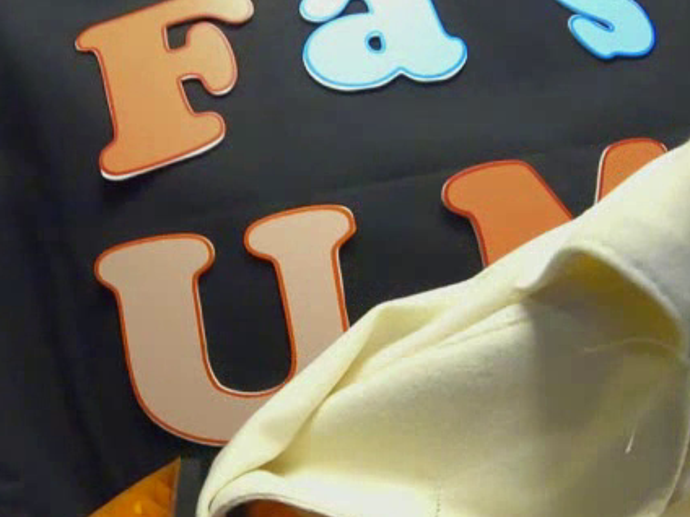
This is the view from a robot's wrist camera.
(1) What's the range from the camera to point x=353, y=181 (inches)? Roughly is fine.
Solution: 25 in
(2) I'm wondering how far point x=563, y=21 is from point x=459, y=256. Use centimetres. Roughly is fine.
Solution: 40 cm
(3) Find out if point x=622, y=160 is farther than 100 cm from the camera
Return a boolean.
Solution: false
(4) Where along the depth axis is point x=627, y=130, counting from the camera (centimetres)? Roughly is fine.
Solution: 59 cm
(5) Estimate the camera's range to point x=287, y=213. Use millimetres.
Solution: 628 mm
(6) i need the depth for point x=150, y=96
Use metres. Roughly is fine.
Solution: 0.66 m
